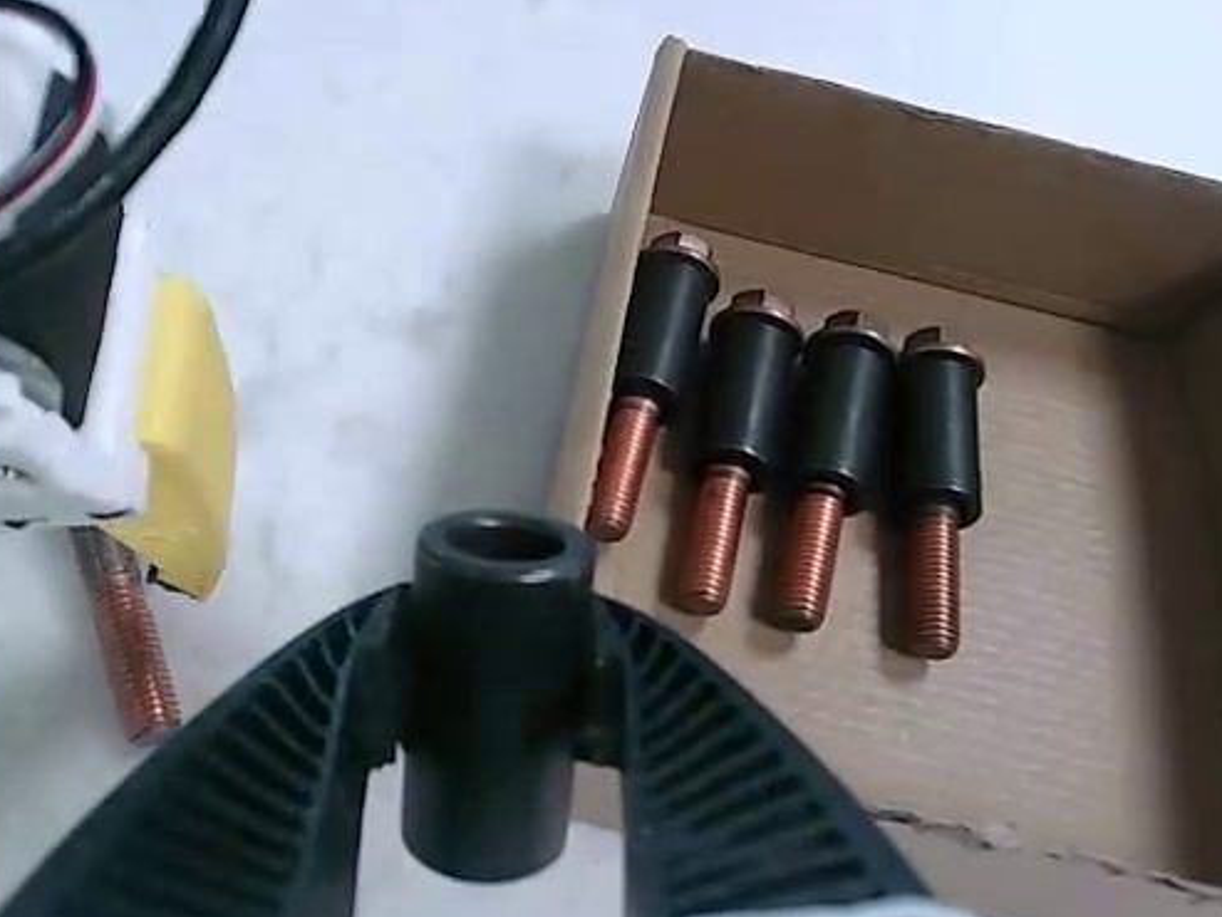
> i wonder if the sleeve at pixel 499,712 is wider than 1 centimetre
yes
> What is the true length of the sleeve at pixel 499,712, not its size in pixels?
~4.2 centimetres
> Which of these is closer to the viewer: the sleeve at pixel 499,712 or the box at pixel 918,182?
the sleeve
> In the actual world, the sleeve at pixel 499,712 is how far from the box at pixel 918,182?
~17.9 centimetres
